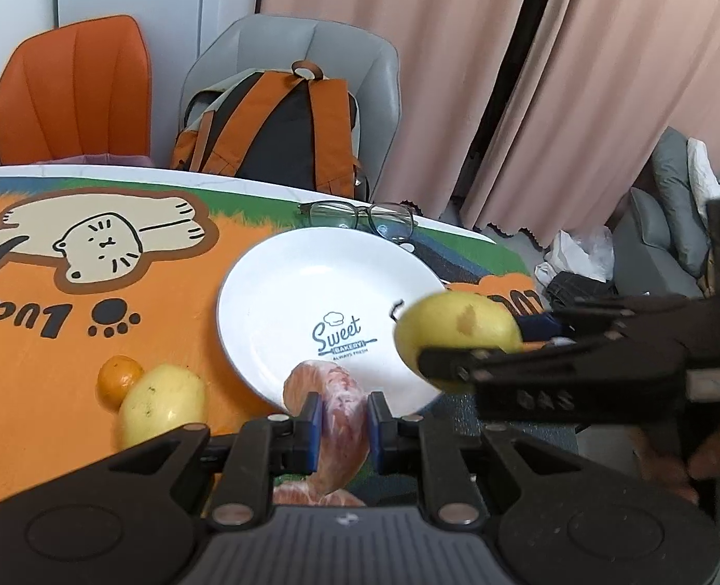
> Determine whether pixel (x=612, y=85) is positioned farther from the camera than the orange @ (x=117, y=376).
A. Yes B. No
A. Yes
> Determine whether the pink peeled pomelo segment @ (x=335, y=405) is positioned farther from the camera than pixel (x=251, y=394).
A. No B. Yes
A. No
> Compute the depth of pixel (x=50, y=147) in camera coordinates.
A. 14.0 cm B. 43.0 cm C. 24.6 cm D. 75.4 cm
D. 75.4 cm
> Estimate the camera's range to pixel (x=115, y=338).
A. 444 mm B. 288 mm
B. 288 mm
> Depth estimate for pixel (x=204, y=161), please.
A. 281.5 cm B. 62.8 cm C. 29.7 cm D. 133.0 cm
B. 62.8 cm
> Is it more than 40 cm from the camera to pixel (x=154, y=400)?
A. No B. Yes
A. No
